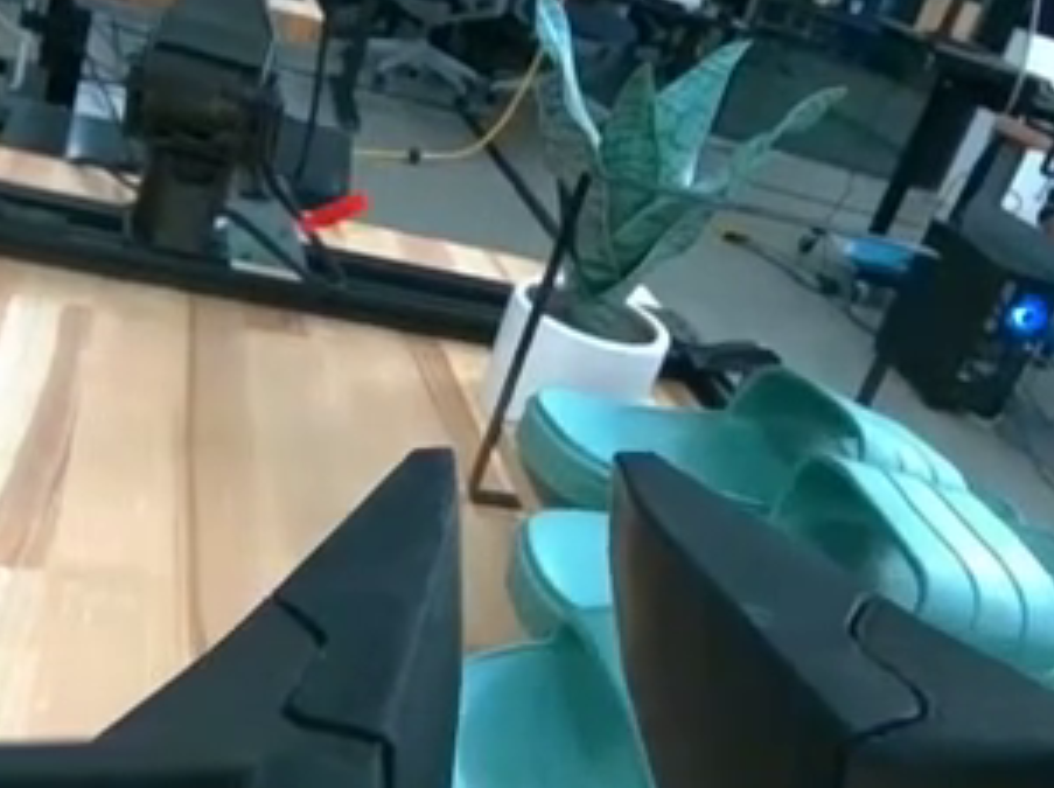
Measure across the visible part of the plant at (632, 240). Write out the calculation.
Actual size ≈ 14.8 cm
Endpoints: (607, 337), (676, 80)
Size in the image = √((676 - 607)² + (337 - 80)²) = 266 px
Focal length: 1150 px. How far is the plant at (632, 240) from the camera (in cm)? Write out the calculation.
Depth = focal length × actual size / size in the image = 1150 × 14.8 / 266 = 64.0 cm
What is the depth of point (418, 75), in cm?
502.1
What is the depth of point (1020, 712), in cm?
6.3
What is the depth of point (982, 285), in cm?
334.6
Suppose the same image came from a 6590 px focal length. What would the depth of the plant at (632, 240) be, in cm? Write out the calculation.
Depth = focal length × actual size / size in the image = 6590 × 14.8 / 266 = 366.7 cm
